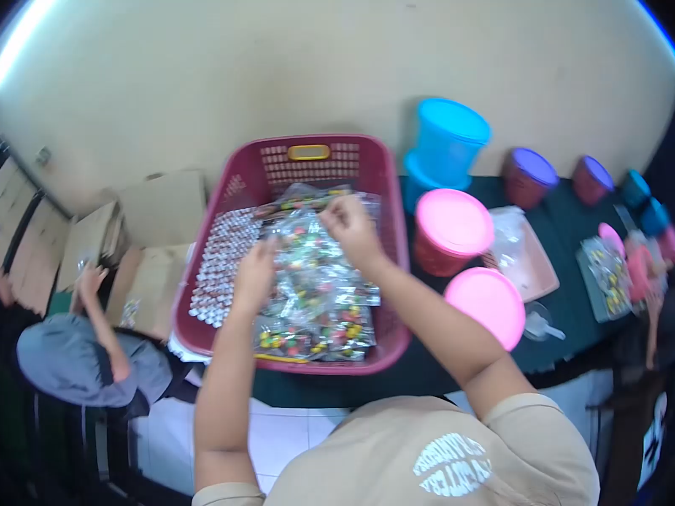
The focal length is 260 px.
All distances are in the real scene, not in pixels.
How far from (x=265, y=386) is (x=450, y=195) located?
2.318 ft

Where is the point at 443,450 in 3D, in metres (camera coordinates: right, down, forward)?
(0.108, 0.198, 0.187)

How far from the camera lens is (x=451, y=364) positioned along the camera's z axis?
12.61 inches

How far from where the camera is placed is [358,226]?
1.200 ft

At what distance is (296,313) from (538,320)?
0.74 m

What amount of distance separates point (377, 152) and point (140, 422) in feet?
6.79

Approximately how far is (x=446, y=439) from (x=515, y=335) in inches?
15.74

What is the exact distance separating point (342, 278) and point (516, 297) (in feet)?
1.42

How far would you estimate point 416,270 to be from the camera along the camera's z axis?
782mm

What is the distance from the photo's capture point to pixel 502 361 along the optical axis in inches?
10.78

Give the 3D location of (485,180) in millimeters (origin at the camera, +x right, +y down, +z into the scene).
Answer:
(586, -286, 871)

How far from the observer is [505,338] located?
46.5cm

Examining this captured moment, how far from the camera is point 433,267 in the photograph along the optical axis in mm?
737

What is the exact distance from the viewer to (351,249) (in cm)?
35.4

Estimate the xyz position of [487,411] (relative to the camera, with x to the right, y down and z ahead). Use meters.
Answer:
(0.186, 0.195, 0.235)

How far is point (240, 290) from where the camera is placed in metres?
0.35

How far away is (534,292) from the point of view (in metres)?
0.69

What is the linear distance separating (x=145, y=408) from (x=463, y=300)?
0.95 metres
